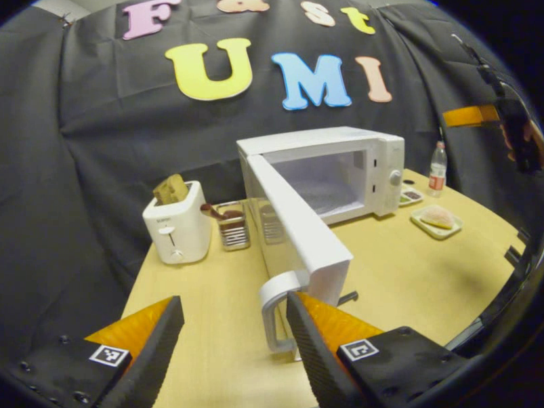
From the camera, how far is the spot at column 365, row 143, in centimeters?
52.2 cm
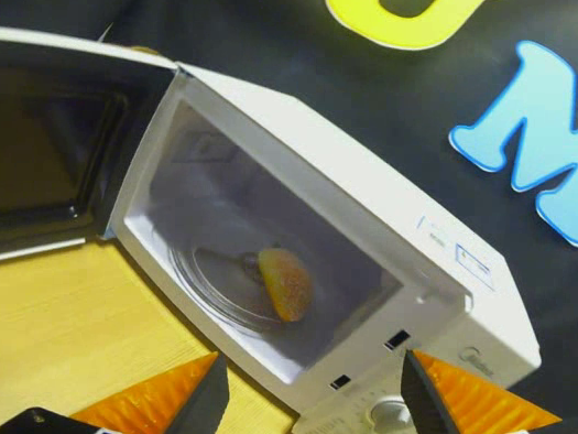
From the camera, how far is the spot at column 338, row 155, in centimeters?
34.3 cm
